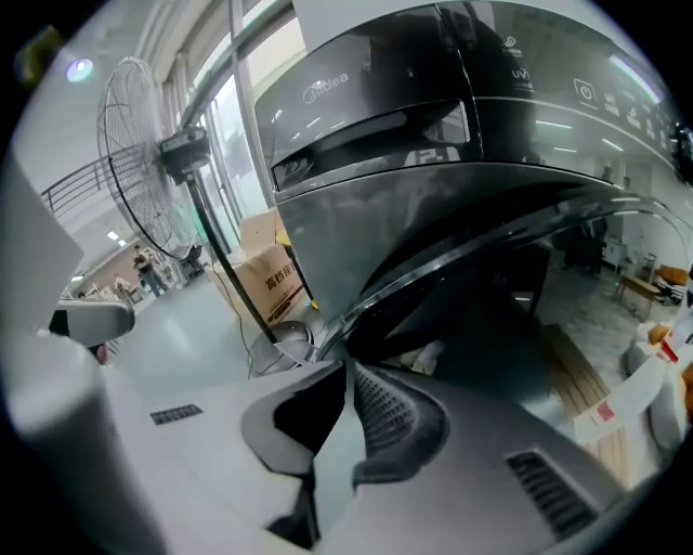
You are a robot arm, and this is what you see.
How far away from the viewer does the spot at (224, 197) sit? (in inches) 71.4
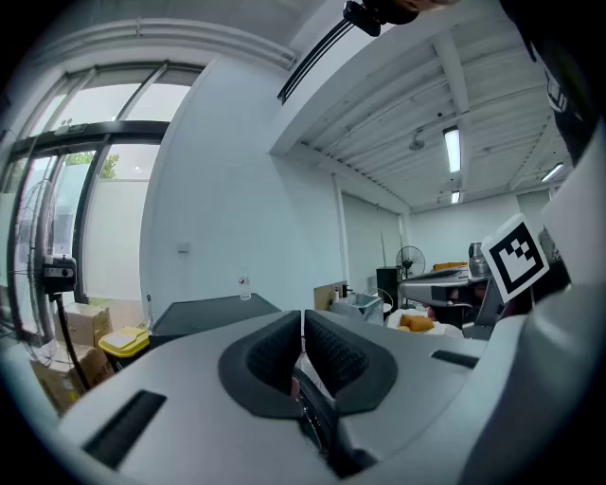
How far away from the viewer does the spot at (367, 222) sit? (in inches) 123.5
